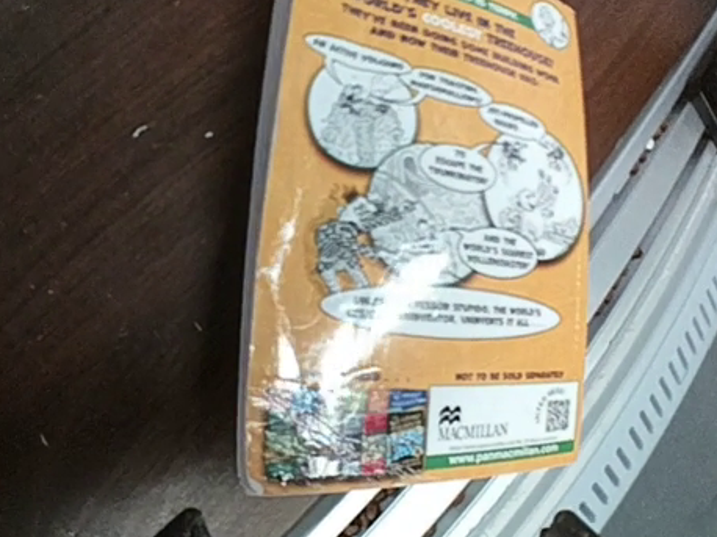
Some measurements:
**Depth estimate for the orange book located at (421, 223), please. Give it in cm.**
Around 16.5 centimeters

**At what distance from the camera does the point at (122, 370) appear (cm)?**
Around 15.4 centimeters

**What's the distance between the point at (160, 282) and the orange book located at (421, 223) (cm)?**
Around 8.5 centimeters

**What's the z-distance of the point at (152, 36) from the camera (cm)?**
Around 16.1 centimeters

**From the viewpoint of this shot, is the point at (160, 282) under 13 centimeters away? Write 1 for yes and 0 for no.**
0

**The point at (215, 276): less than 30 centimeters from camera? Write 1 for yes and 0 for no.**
1

